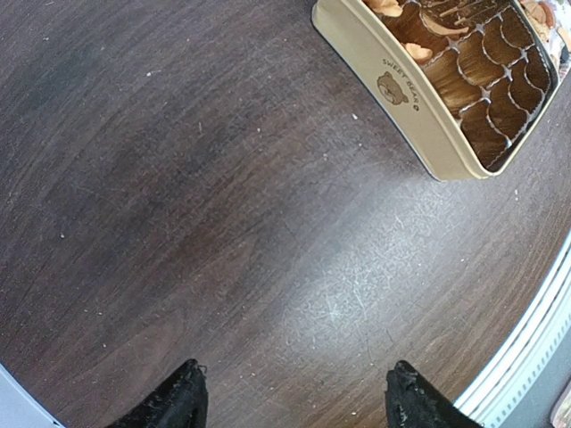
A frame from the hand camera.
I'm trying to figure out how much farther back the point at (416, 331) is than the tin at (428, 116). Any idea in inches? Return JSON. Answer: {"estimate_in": 2.1}
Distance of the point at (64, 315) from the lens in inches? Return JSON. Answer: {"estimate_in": 6.8}
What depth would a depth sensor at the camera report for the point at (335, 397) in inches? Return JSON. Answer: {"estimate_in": 8.6}
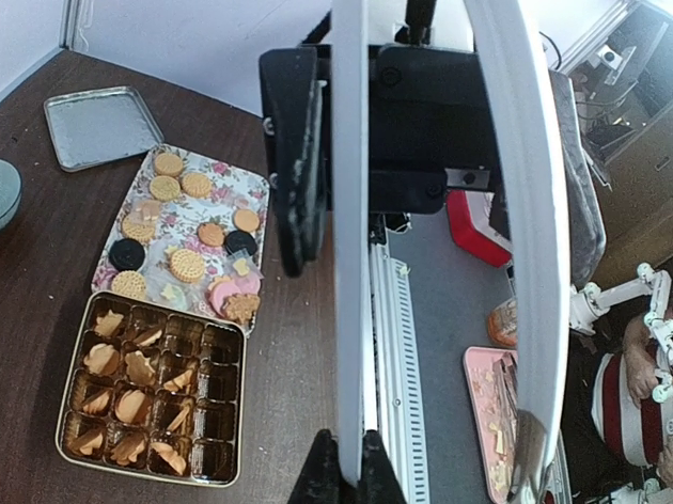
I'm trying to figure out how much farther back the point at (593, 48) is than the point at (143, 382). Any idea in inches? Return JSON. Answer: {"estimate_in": 9.4}
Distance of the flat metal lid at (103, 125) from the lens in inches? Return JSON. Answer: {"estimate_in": 19.6}
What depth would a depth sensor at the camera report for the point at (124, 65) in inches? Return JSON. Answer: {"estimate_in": 26.1}
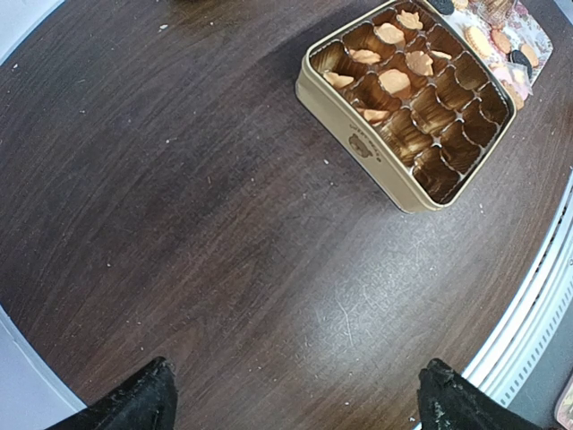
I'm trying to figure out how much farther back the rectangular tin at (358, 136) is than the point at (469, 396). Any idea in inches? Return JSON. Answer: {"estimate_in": 7.4}
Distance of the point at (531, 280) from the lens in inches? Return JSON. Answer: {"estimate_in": 12.4}
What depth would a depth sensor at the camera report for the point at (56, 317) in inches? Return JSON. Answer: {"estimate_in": 9.3}
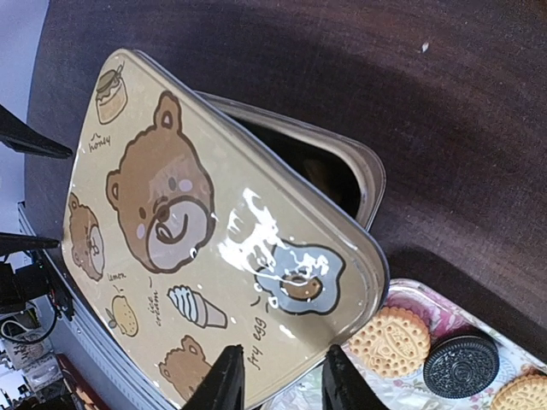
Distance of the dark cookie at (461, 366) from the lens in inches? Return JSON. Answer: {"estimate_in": 4.7}
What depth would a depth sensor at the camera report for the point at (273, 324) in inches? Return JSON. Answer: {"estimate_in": 4.2}
